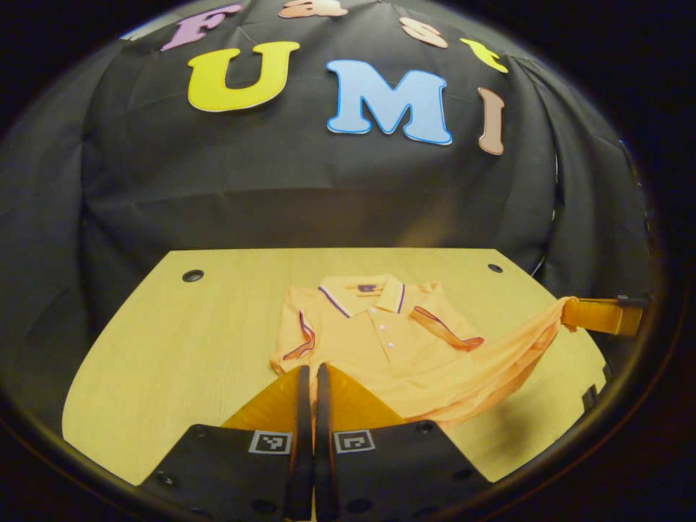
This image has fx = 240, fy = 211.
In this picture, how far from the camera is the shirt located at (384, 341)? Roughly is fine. Approximately 36 centimetres.
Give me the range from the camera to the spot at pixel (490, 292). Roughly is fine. Approximately 52 centimetres.
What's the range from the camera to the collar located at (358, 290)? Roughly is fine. Approximately 48 centimetres.
